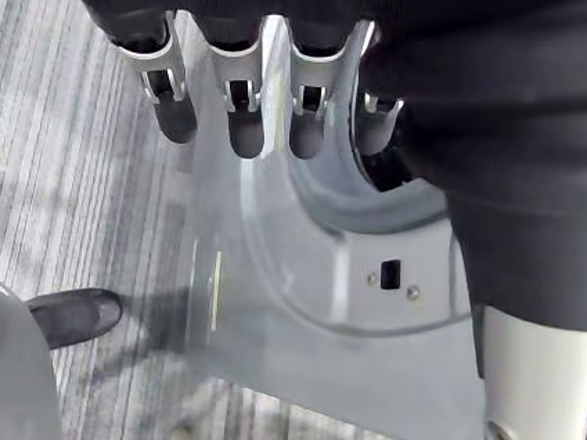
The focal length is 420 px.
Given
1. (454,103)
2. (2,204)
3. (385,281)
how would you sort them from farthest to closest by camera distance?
1. (2,204)
2. (385,281)
3. (454,103)

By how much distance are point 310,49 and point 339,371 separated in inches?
8.00

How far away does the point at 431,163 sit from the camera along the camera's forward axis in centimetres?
6.0

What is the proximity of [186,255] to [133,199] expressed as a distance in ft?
0.36

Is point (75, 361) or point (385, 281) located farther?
point (75, 361)

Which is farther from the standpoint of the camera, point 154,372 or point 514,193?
point 154,372

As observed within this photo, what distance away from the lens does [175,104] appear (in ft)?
0.51

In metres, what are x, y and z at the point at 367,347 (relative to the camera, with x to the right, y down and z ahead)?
(0.043, 0.074, 0.241)

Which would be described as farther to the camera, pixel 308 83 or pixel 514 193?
pixel 308 83

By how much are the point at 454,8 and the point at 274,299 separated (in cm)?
32.9

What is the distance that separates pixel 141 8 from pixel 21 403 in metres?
0.13

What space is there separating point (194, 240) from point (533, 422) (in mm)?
604

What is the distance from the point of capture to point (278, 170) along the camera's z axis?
0.40 meters

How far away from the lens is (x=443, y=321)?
0.19 m

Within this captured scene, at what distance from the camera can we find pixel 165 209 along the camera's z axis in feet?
2.09

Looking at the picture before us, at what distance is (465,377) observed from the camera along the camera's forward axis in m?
0.17

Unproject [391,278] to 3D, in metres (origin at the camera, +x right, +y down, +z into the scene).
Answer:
(0.056, 0.034, 0.234)

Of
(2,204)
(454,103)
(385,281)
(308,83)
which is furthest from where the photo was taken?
(2,204)

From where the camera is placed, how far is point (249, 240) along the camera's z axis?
42.3cm

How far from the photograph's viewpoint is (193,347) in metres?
0.61

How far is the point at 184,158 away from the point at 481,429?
585 mm

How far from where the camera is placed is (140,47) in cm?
12.5

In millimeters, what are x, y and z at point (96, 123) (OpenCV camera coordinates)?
(-281, -138, 618)
